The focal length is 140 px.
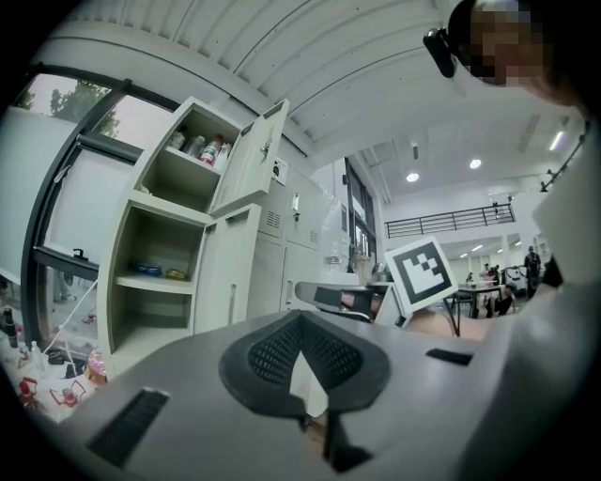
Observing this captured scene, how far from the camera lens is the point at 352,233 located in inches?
130.31

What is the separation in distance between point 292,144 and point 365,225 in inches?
134.62

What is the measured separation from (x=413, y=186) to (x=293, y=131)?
5983 mm

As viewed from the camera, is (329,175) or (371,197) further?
(371,197)

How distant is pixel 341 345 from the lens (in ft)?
0.21

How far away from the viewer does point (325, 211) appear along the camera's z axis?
1.03 meters

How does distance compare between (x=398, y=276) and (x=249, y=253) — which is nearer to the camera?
(x=398, y=276)

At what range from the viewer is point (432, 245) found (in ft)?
0.39

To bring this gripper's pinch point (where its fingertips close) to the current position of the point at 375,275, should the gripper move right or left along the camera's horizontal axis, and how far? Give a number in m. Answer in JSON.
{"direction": "right", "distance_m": 0.089}

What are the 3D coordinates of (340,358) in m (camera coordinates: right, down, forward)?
(0.023, 0.066, 0.064)

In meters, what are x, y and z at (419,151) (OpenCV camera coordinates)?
(3.795, -2.826, 3.271)

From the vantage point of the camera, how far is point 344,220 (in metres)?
2.30

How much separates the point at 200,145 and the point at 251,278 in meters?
0.62

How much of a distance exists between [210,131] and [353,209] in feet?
11.42

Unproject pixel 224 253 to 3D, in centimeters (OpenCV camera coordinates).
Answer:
(-16.3, 2.7, 29.0)

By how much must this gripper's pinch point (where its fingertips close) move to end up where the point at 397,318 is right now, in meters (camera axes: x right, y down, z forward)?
(0.089, 0.024, 0.004)

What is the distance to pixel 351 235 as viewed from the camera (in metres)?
3.30

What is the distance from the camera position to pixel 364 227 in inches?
163.32

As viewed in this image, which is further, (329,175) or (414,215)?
(414,215)

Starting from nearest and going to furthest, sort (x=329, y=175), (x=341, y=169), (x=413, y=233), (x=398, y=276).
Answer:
(x=398, y=276) → (x=329, y=175) → (x=341, y=169) → (x=413, y=233)

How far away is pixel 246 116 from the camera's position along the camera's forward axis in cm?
105.6

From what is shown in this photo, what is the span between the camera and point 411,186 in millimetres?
4816

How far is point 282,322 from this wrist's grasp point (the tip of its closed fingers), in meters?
0.03

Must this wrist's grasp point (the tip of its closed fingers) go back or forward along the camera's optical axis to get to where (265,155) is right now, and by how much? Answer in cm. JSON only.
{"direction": "forward", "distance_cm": 23.5}

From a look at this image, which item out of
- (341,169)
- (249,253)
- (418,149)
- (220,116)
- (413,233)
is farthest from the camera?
(413,233)

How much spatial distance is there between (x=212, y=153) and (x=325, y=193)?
31.67 inches

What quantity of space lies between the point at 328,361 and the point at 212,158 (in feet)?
2.40
